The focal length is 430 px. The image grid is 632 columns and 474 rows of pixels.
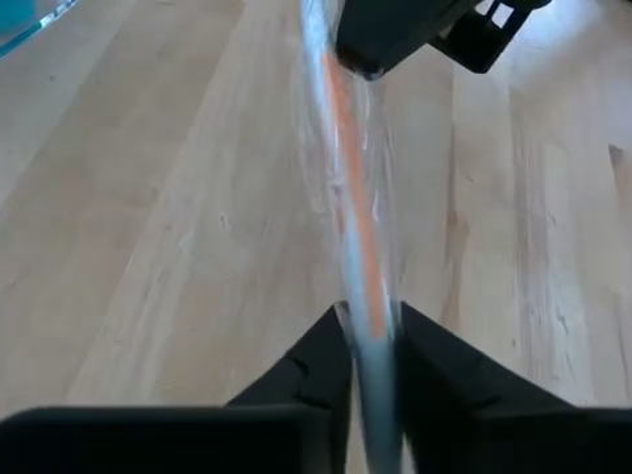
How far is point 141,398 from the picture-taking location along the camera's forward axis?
5.75 inches

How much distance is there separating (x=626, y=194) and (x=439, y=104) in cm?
15.9

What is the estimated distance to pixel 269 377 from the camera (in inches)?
2.62

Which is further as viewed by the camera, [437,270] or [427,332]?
[437,270]

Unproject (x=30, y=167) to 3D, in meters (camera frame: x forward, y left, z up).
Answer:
(0.166, 0.109, 0.027)

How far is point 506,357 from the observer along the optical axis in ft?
0.672

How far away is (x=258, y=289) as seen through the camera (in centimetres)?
17.7

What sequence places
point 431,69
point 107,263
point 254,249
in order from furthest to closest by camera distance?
1. point 431,69
2. point 254,249
3. point 107,263

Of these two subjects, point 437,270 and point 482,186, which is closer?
point 437,270

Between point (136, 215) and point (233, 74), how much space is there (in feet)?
0.308

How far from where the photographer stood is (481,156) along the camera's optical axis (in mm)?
261

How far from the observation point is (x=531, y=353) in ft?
0.693

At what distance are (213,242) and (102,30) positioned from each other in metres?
0.119

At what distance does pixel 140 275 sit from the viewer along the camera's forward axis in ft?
0.535

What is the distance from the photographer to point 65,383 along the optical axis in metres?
0.141

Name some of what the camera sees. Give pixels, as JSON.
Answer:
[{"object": "wrapped toothbrush", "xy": [356, 250]}]

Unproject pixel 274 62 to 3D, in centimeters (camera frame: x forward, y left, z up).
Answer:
(23.4, 2.2, 9.5)

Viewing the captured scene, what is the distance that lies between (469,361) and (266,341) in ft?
0.361
